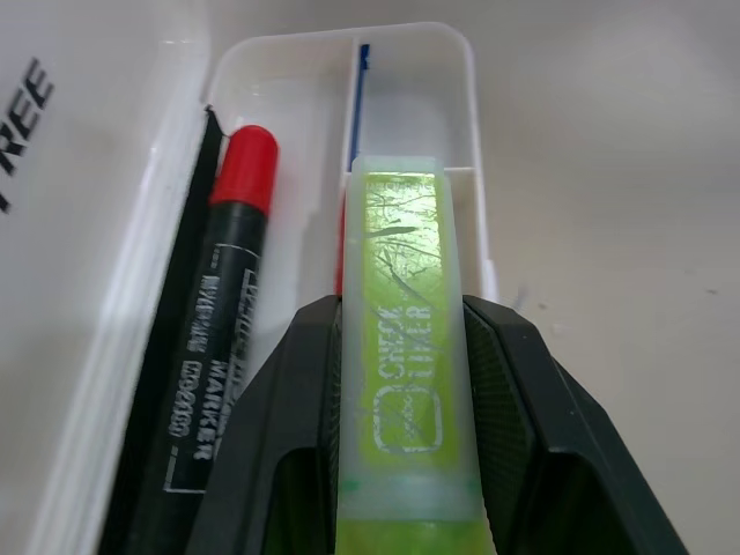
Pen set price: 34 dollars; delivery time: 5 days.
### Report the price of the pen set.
34 dollars

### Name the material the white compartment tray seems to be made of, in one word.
Plastic

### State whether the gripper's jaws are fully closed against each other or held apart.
The gripper is partly open, with its jaws held apart around a green highlighter.

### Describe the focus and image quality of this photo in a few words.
Soft, slightly blurry and grainy

### Give me the difference in range between the point at (168, 343) and the highlighter at (402, 323), the first being farther. In centimeters, please. Just the number.
2.9

